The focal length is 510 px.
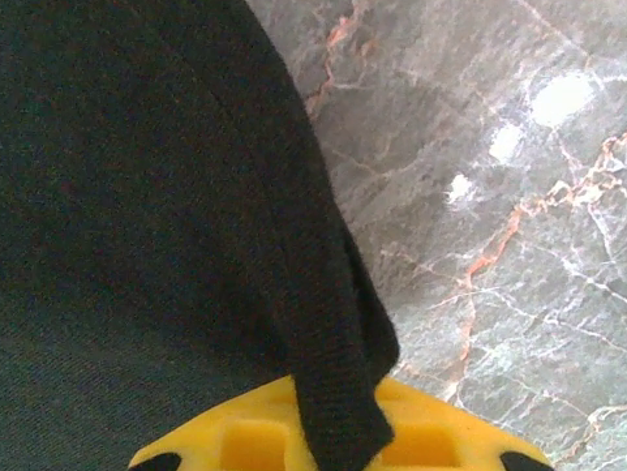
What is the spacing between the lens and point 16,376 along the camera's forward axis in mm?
113

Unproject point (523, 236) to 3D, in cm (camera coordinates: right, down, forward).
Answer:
(4.1, 0.0, 9.7)

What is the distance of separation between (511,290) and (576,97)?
4.0 cm

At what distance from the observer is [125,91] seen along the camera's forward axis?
3.31 inches

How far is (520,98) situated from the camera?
0.09 m

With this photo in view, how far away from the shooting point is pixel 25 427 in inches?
4.73

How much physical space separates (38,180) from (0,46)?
0.91 inches

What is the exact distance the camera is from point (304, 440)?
0.229 ft

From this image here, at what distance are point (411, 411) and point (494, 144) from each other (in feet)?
0.16

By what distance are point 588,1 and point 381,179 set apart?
1.75 inches

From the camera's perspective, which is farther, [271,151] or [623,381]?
[623,381]

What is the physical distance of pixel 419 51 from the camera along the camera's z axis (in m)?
0.08

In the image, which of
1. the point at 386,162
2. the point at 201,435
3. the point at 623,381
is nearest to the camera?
the point at 201,435

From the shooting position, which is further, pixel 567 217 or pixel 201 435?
pixel 567 217

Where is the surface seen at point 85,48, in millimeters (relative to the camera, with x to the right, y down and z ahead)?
(-37, -30, 81)

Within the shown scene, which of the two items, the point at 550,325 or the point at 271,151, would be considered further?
the point at 550,325

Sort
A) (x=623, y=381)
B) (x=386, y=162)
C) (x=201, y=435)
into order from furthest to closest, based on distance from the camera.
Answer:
1. (x=623, y=381)
2. (x=386, y=162)
3. (x=201, y=435)

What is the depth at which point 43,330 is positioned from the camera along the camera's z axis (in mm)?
107

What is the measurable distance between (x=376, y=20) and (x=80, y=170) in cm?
5.7

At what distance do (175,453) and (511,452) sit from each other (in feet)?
0.14

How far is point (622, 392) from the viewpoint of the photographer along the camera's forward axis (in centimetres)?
11.5

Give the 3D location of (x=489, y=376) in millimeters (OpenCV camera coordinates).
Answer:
(39, 31, 114)

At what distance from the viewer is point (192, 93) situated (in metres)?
0.08
